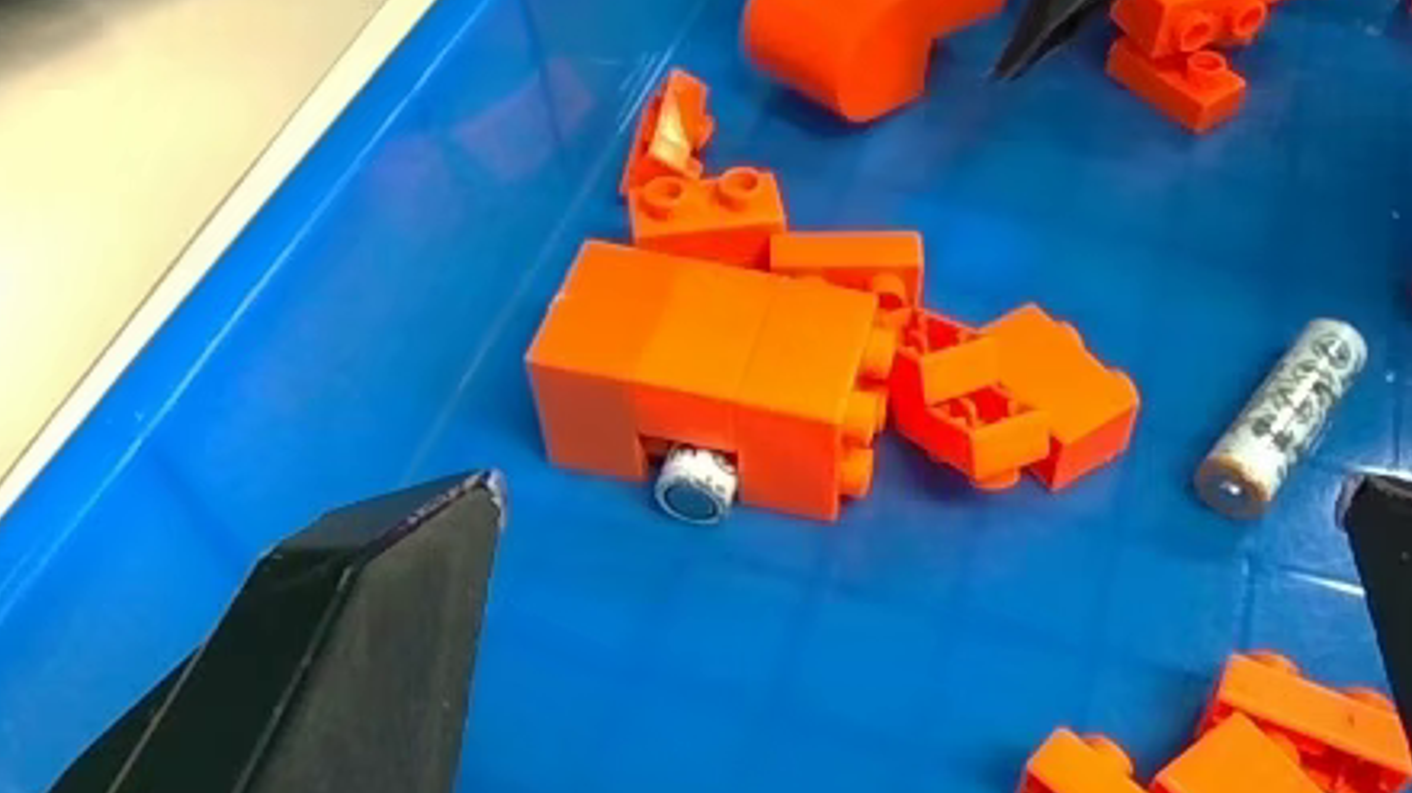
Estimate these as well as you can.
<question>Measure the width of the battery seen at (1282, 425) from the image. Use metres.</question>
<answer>0.014 metres</answer>
